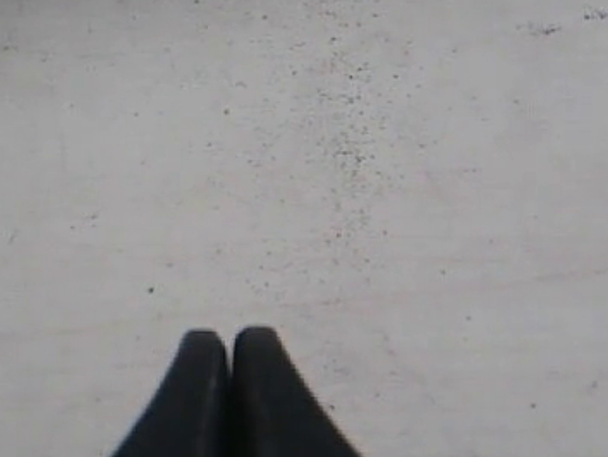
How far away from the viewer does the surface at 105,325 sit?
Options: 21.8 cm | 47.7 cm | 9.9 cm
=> 21.8 cm
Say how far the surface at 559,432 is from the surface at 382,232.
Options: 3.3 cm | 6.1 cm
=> 6.1 cm
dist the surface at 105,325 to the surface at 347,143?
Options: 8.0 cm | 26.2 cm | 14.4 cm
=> 8.0 cm
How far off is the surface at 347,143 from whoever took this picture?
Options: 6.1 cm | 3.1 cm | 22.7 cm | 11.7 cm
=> 22.7 cm
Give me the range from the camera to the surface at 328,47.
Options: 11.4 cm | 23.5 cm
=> 23.5 cm
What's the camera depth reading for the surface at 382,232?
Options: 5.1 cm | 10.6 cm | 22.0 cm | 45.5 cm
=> 22.0 cm
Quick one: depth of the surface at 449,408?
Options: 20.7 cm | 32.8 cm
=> 20.7 cm
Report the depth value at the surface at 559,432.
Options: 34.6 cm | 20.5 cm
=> 20.5 cm
